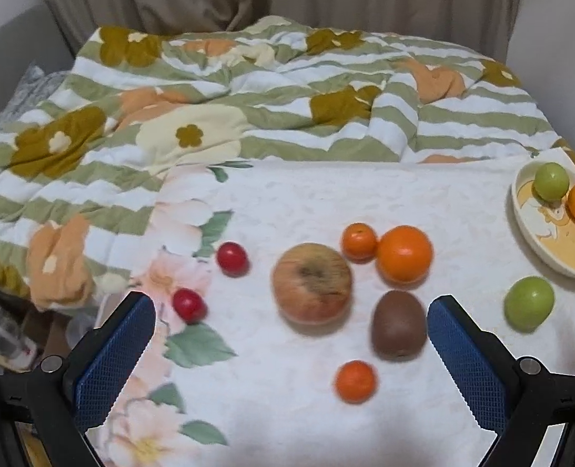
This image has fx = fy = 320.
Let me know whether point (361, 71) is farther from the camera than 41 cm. yes
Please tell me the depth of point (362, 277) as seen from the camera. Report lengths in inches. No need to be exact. 12 in
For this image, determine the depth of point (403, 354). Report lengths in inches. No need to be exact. 10 in
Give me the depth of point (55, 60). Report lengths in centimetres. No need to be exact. 104 cm
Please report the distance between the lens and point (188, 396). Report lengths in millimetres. 256 mm
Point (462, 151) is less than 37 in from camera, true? yes
